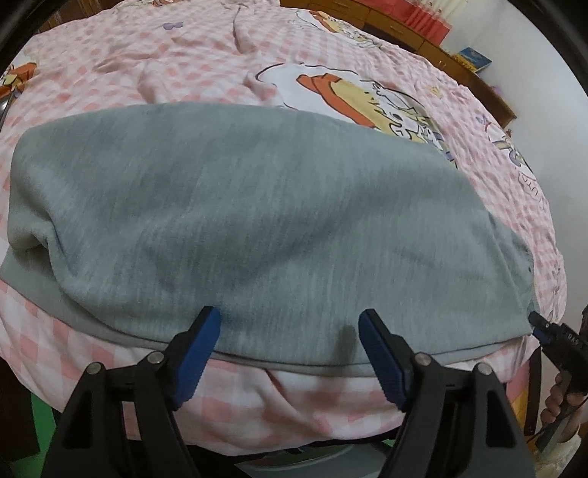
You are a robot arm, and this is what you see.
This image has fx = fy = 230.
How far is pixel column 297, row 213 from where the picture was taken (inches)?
5.1in
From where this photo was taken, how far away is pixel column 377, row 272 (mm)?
140mm
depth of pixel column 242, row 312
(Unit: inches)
4.3in
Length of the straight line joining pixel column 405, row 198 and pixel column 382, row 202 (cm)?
3.0cm
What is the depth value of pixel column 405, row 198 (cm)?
16.8cm
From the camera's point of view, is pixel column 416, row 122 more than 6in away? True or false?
true
